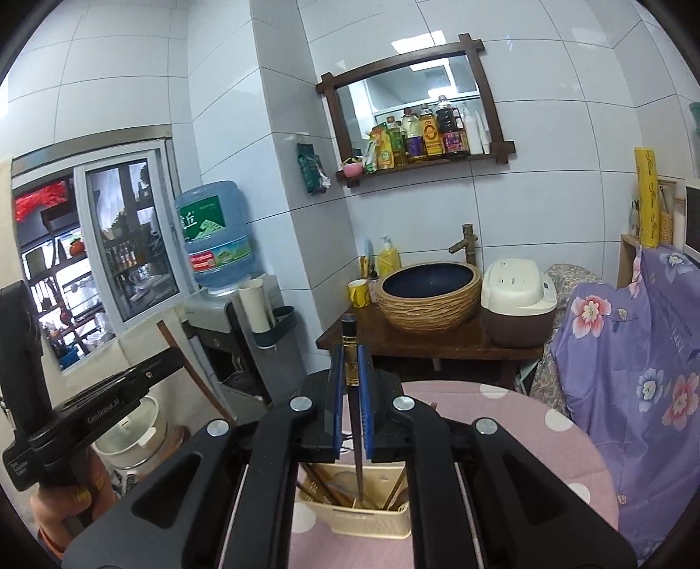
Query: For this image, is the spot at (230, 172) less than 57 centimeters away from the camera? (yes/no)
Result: No
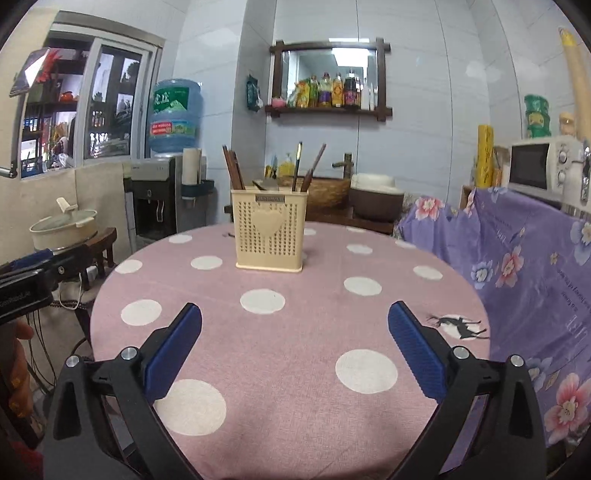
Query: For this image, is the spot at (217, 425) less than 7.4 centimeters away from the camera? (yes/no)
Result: No
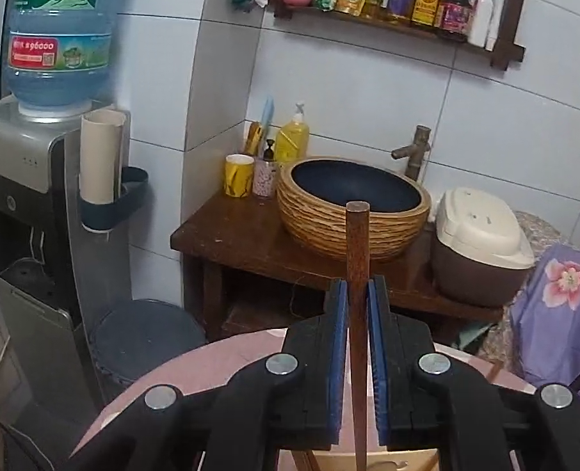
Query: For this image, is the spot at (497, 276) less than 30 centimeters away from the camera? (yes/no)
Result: No
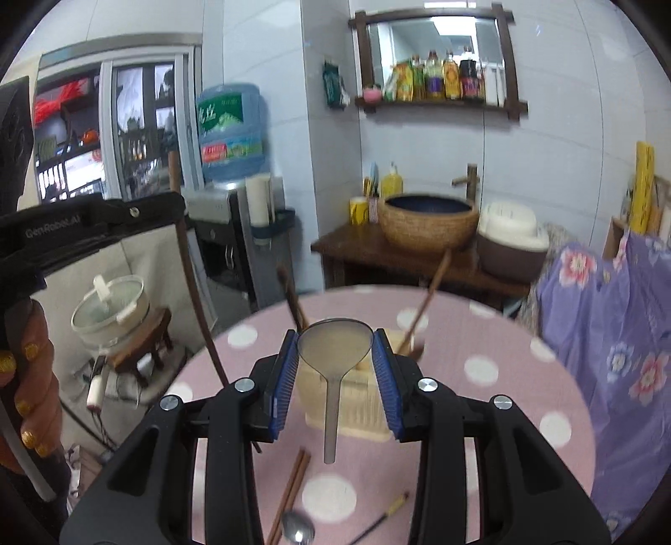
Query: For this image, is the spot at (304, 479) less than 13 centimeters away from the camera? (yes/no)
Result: No
